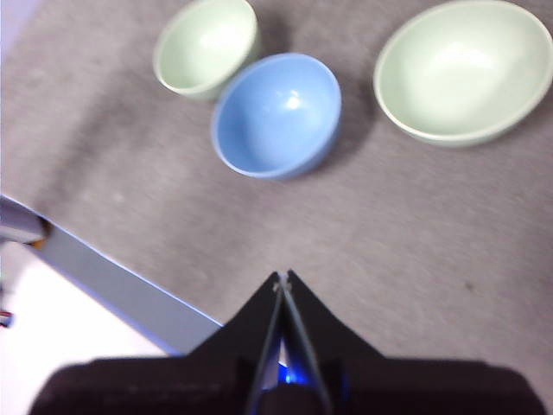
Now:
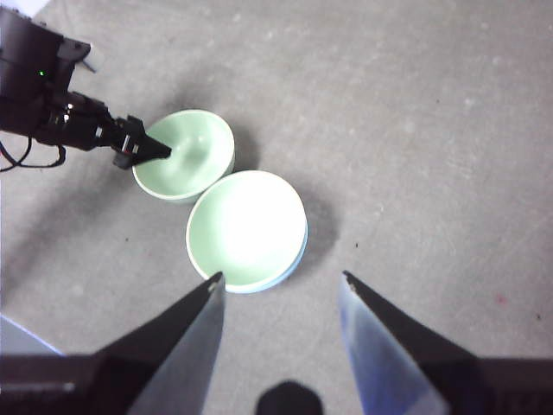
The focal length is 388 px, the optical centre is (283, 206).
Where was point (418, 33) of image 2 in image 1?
out of view
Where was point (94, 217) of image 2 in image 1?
[131, 127]
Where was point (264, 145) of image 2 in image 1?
[297, 27]
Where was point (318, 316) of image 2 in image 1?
[356, 208]
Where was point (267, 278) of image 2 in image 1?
[290, 163]
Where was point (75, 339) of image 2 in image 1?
[119, 242]
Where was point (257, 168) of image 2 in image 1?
[289, 54]
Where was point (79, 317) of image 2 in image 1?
[121, 223]
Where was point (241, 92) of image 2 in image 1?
out of view
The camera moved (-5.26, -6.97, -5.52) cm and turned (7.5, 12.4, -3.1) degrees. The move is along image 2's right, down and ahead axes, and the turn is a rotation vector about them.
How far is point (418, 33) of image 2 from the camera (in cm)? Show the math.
Same point in image 1: out of view, so can't triangulate
Estimated depth ≈ 59.6 cm
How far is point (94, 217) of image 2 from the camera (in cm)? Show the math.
Same point in image 1: (131, 127)
Lens distortion: small
With the camera's turn undone = (131, 127) rotated by (-7.5, -12.4, 3.1) degrees = (32, 162)
Shift in x = 32 - 94 = -62 px
Pixels from centre = 32 - 283 = -251 px
Depth = (focal length · move right - pixels from centre · move ahead) / shift = (388 · (-5.26) - (-251) · (-5.52)) / (-62) = (-2040.88 - 1385.52) / (-62) = -3426.4 / (-62) = 55.3 cm
